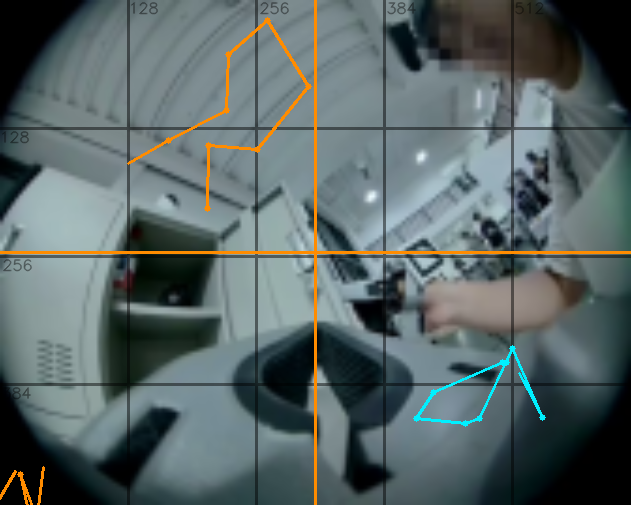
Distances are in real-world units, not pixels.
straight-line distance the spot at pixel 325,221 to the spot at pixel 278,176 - 3727 millimeters
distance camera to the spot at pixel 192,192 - 929 millimeters
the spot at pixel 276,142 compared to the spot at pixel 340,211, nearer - the spot at pixel 276,142
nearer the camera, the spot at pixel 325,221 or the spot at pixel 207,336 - the spot at pixel 207,336
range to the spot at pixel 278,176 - 1410 millimeters
